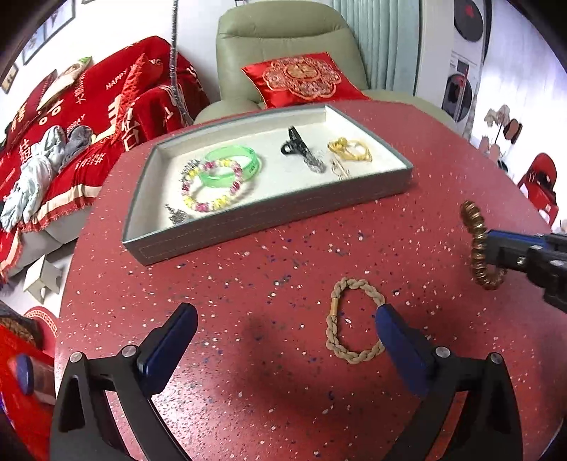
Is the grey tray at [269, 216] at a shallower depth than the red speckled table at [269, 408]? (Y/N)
N.
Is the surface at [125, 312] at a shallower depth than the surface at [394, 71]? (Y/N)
Y.
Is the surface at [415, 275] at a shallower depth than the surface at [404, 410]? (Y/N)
N.
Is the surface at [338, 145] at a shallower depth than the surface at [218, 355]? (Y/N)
N.
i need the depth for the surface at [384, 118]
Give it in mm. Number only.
363
